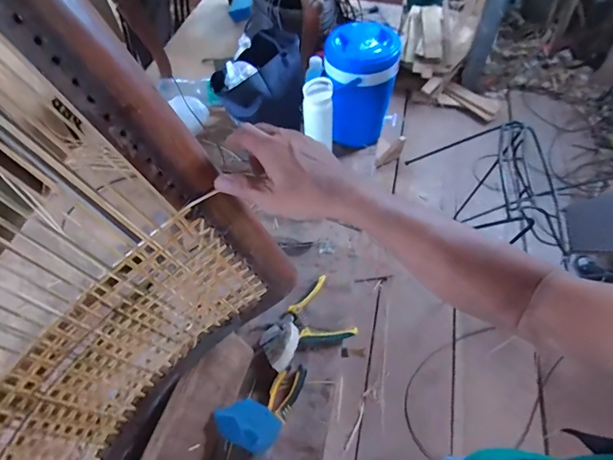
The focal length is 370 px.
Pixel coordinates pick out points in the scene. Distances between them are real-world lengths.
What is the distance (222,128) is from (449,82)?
5.267 feet

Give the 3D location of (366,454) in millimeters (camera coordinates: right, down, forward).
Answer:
(196, 739, 1218)

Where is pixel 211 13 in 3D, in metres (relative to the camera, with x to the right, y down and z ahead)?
(-0.372, -0.854, 1.459)

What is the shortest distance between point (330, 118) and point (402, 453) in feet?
3.61

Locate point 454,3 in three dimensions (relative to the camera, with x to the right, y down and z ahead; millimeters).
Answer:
(806, -1237, 2022)

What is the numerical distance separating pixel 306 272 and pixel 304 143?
47.1cm

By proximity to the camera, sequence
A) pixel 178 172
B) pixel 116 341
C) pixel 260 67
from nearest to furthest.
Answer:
pixel 178 172, pixel 116 341, pixel 260 67

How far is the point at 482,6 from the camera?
188.8 cm

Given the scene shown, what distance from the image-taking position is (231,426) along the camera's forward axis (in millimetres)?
567

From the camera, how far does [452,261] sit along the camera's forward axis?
1.191 ft

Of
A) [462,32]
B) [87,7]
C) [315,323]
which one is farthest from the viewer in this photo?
[462,32]

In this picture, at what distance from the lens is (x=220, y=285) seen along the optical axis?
1.590ft

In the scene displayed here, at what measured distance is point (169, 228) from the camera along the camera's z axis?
40.8cm

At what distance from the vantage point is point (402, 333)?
1.31 m

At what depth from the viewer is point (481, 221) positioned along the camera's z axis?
5.411 ft

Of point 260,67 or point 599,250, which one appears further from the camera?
point 599,250

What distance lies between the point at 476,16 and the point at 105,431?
92.18 inches

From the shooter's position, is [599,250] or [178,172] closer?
[178,172]

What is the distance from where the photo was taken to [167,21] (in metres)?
1.37

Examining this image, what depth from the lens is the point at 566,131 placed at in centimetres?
192.1

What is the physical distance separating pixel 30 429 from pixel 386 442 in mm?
1136

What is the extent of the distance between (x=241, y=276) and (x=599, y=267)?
5.342ft

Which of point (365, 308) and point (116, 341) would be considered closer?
point (116, 341)
